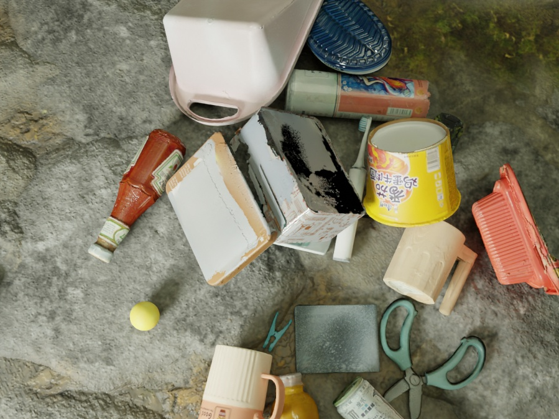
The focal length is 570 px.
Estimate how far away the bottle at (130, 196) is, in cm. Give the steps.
Opposite edges: (173, 135), (96, 257)
Actual span across the line of sight ≈ 21.0 cm
Apparent span = √((173 - 96)² + (257 - 135)²) = 144 px
Distance = focal length × actual span / apparent span = 570 × 21.0 / 144 = 83.1 cm
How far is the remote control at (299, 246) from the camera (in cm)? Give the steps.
Opposite edges: (260, 209), (329, 249)
Actual span across the line of sight ≈ 11.8 cm
Apparent span = √((329 - 260)² + (249 - 209)²) = 80 px
Distance = focal length × actual span / apparent span = 570 × 11.8 / 80 = 84.1 cm
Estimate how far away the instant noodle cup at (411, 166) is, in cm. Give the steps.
Opposite edges: (411, 118), (411, 227)
Actual span across the line of sight ≈ 15.3 cm
Apparent span = 227 - 118 = 109 px
Distance = focal length × actual span / apparent span = 570 × 15.3 / 109 = 80.0 cm
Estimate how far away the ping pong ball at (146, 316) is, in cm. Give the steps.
Opposite edges: (129, 316), (160, 316)
Actual span across the line of sight ≈ 4.3 cm
Apparent span = 160 - 129 = 31 px
Distance = focal length × actual span / apparent span = 570 × 4.3 / 31 = 79.1 cm
